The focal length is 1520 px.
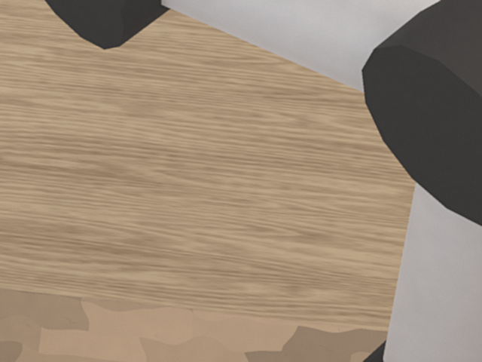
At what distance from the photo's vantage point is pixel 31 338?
108.6 cm

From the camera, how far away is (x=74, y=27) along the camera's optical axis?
748 mm

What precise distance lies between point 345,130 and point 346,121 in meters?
0.013

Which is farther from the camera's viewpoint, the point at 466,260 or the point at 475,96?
the point at 466,260

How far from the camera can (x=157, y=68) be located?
79.43 inches

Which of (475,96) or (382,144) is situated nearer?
(475,96)

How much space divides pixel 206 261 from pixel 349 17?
4.122 ft

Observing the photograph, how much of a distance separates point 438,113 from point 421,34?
3.3 centimetres

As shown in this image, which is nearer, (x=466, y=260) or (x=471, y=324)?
(x=466, y=260)

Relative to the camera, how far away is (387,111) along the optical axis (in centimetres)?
62.7

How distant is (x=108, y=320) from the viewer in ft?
3.589

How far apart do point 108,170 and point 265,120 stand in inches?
8.50

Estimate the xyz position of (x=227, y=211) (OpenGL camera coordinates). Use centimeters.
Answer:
(-1.7, -3.8, -190.8)

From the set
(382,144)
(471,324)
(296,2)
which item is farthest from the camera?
(382,144)

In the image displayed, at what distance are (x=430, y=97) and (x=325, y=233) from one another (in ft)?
4.279

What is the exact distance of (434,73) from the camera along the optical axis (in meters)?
0.580

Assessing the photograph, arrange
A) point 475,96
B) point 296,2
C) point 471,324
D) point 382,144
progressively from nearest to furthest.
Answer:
point 475,96
point 296,2
point 471,324
point 382,144

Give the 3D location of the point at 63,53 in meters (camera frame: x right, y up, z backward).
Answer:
(-0.237, 0.169, -2.028)

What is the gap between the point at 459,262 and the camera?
70.1cm

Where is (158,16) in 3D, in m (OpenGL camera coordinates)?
(-0.039, 0.078, -0.724)

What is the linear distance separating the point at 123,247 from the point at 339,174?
0.292 meters

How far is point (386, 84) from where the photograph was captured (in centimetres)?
61.4

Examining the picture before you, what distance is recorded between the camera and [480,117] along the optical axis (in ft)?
1.883
